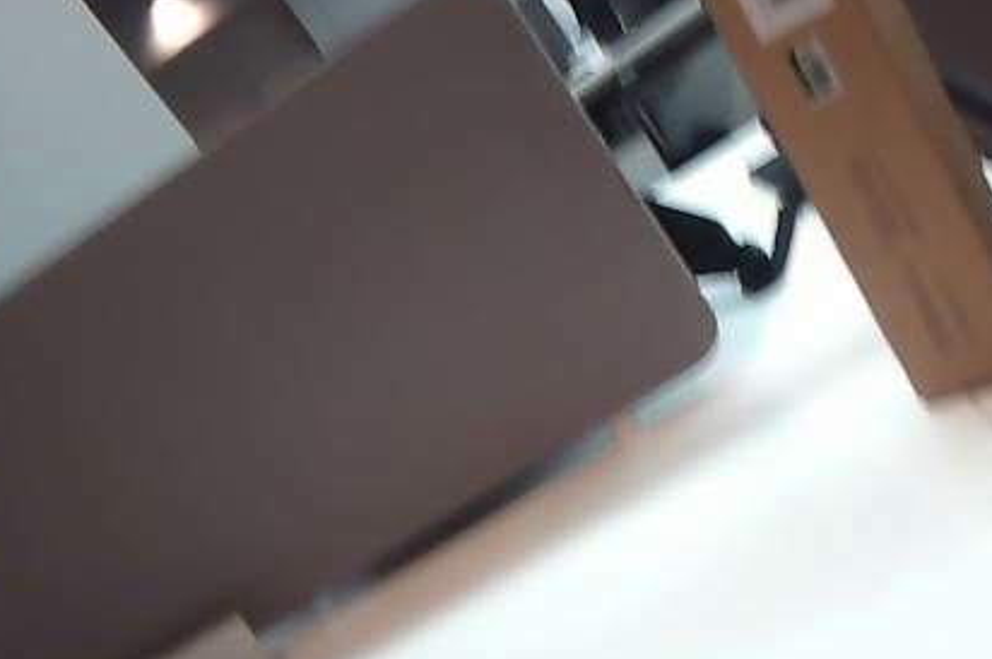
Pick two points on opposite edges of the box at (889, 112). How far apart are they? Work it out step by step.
Real size ≈ 8.1 cm
Opposite edges: (793, 160), (942, 87)
Size in pixels = √((942 − 793)² + (160 − 87)²) = 166 px
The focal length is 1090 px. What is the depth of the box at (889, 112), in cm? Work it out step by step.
Depth = focal length × real size / size in pixels = 1090 × 8.1 / 166 = 53.2 cm
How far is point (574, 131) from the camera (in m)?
0.717
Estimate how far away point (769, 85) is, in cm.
53.4
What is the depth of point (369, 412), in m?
0.787
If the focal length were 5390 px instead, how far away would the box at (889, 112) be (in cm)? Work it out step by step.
Depth = focal length × real size / size in pixels = 5390 × 8.1 / 166 = 263.0 cm
